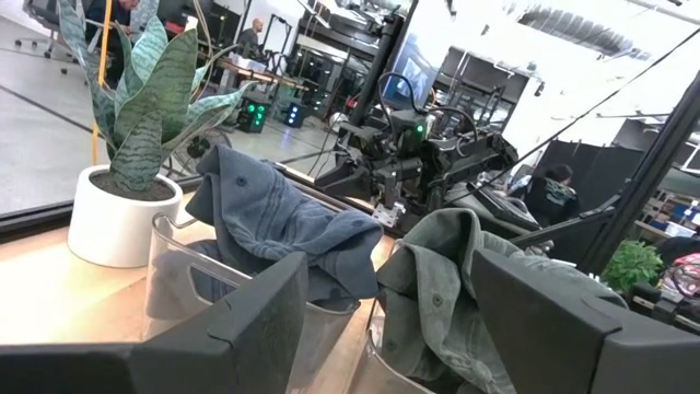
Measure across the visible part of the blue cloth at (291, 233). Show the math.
Actual span ≈ 17.4 cm
Edges: (197, 192), (373, 270)
Apparent span = √((373 - 197)² + (270 - 192)²) = 193 px
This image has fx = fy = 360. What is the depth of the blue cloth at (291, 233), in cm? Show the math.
Distance = focal length · actual span / apparent span = 360 · 17.4 / 193 = 32.5 cm
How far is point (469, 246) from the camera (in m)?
0.295
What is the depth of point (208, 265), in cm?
23.9
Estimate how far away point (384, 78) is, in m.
1.149
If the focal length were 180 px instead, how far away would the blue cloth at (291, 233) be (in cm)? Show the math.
Distance = focal length · actual span / apparent span = 180 · 17.4 / 193 = 16.2 cm
